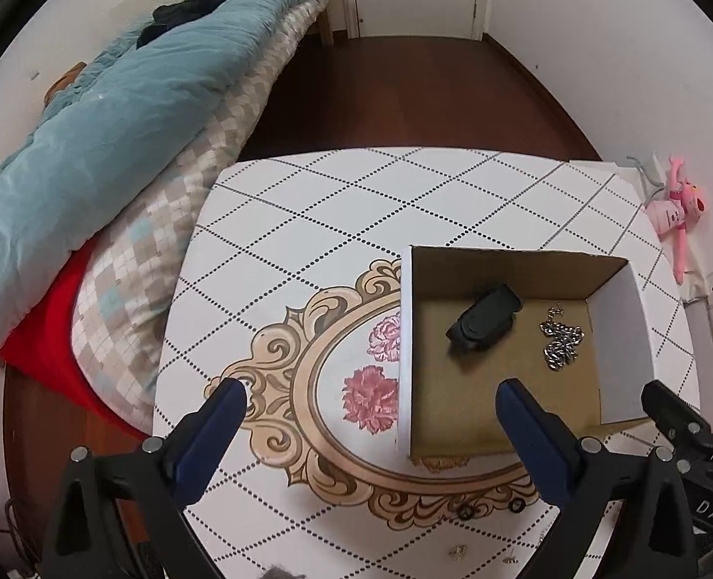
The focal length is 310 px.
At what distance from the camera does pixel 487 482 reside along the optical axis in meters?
0.17

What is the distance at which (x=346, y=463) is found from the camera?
0.19 metres

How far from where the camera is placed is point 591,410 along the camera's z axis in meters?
0.18

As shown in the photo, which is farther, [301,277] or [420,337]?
[301,277]

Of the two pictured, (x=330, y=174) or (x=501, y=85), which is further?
(x=501, y=85)

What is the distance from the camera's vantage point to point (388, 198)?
282mm

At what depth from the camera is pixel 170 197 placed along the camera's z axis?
31.1 centimetres

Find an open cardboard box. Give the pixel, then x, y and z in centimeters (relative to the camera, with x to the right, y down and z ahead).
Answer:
(406, 352), at (2.5, 3.1, 14.9)

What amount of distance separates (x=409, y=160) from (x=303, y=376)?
0.24 meters

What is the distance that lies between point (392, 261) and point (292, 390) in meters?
0.13

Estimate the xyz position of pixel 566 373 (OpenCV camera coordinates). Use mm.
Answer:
(166, 67, 192)

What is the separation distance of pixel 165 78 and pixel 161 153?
107 millimetres

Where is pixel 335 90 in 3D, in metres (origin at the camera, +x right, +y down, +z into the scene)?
(-0.105, -0.900, 1.165)

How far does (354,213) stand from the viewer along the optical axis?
0.28m

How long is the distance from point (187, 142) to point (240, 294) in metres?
0.26

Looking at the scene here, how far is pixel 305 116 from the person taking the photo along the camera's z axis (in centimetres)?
108.4

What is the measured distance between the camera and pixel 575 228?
0.820 ft

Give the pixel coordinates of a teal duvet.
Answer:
(110, 119)

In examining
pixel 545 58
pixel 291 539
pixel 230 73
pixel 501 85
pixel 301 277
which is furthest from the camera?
pixel 501 85

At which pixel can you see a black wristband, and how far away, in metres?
(486, 324), 0.166 metres
